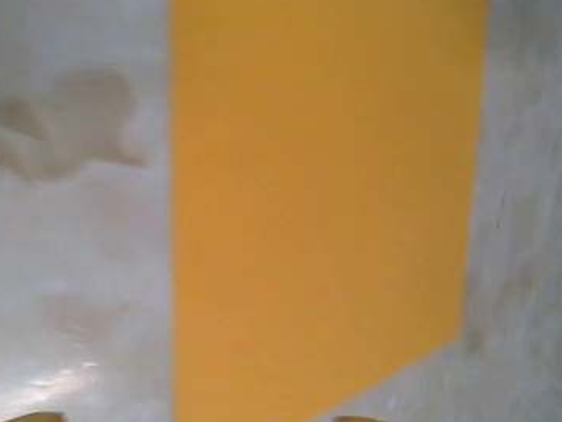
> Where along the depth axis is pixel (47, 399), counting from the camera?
about 0.154 m
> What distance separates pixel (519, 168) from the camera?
about 0.366 m
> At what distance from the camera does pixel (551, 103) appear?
about 0.389 m
